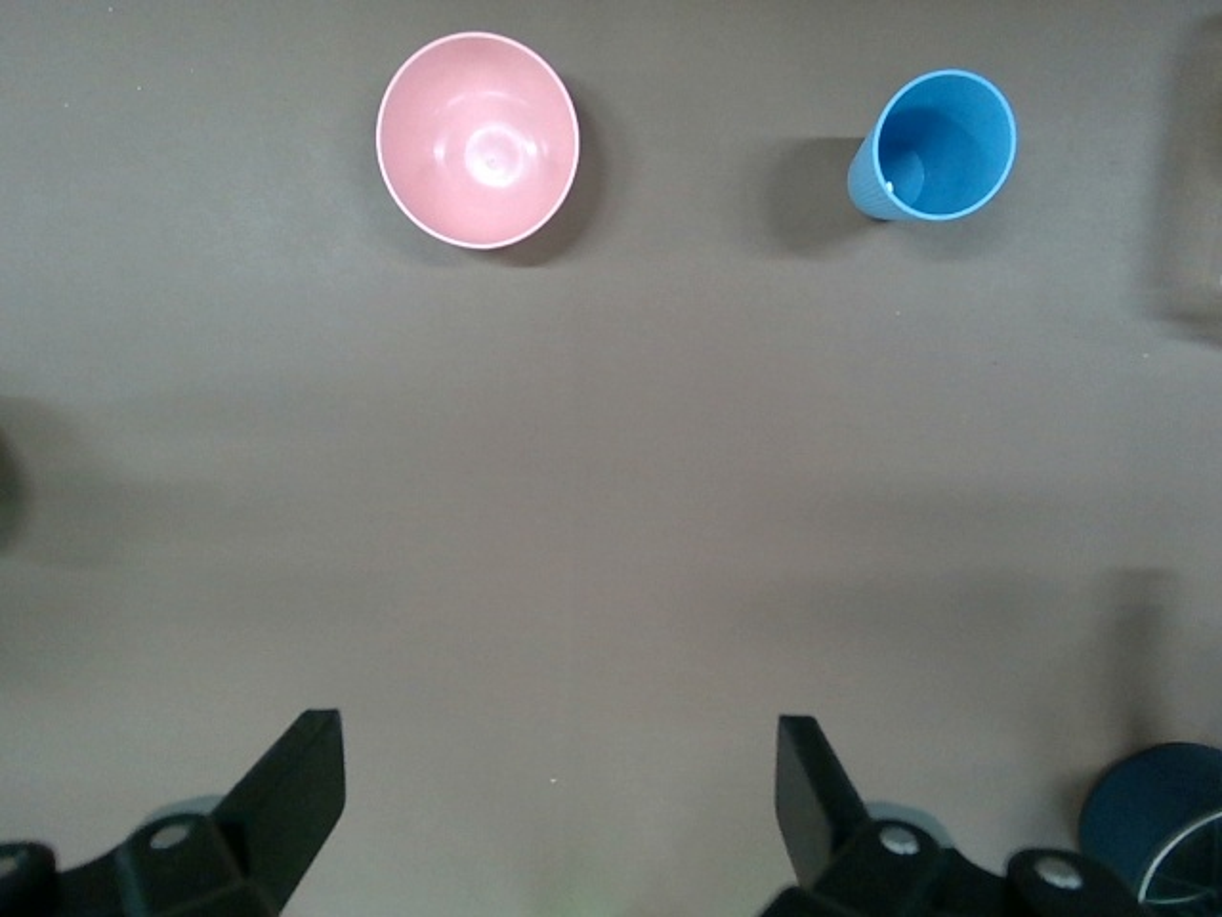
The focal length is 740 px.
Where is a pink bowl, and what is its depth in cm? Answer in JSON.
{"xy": [478, 119], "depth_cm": 52.4}
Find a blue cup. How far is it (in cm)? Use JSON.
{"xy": [940, 151], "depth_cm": 49.8}
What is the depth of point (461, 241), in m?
0.509
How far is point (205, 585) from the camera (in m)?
0.613
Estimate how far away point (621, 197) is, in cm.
54.2
